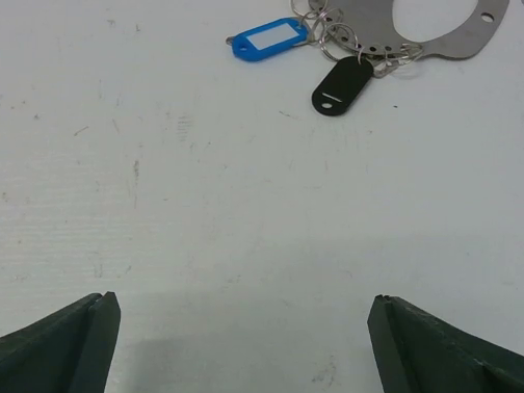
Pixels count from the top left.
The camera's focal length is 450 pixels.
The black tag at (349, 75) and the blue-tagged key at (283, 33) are 5.0cm apart.
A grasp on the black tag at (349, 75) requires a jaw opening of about 2.1cm.
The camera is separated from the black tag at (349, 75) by 25.9cm.
